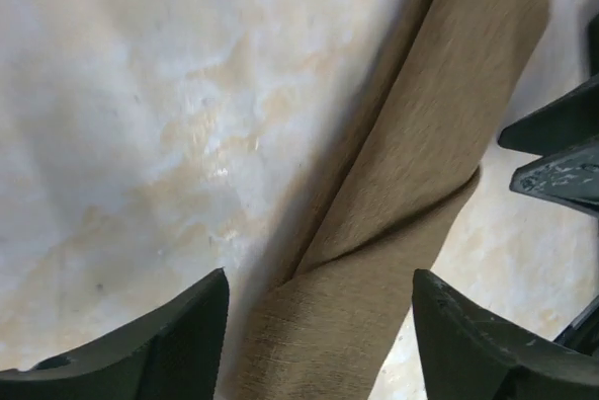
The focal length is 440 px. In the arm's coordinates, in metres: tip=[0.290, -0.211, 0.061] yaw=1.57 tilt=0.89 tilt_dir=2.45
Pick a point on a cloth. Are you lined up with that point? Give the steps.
Cloth: at (324, 325)
Going straight down, the gripper lands at: (253, 250)
Error right in the picture ≈ 0.023 m
Error up in the picture ≈ -0.032 m
Picture right, in the arm's axes = (cos(yaw), sin(yaw)) = (cos(1.57), sin(1.57)) = (0.001, 1.000)
Picture up, in the arm's axes = (-sin(yaw), cos(yaw)) = (-1.000, 0.001)
Move = error right × picture right + error up × picture up = 0.023 × (0.001, 1.000) + (-0.032) × (-1.000, 0.001) = (0.032, 0.023) m
Target = tip + move = (0.290, -0.211) + (0.032, 0.023) = (0.322, -0.188) m
Distance to move = √(0.032² + 0.023²) = 0.039 m
Lined up (within 0.02 m)? 0.039 ≥ 0.02, so no
